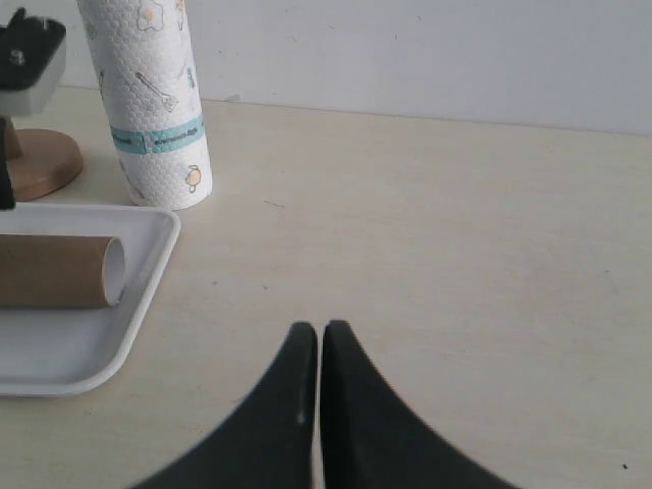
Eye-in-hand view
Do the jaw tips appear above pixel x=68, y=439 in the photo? yes
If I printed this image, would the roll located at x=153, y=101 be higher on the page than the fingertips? yes
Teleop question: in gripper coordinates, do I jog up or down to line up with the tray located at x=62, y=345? down
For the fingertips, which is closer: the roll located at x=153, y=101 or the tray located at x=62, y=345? tray
